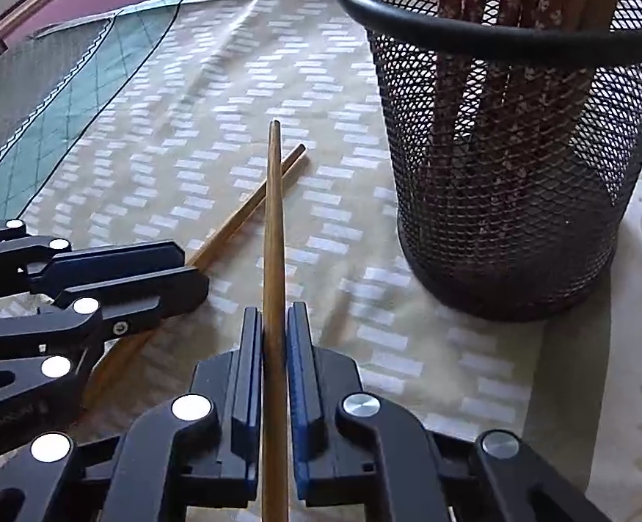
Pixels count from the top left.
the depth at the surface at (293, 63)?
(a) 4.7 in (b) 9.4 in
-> (b) 9.4 in
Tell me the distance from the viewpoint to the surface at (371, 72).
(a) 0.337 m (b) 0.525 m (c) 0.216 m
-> (c) 0.216 m
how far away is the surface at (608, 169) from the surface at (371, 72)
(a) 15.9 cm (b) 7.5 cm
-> (a) 15.9 cm
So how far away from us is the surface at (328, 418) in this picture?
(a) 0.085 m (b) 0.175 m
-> (a) 0.085 m
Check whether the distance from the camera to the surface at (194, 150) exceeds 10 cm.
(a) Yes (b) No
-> (a) Yes
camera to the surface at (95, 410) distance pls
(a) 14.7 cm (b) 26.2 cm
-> (a) 14.7 cm
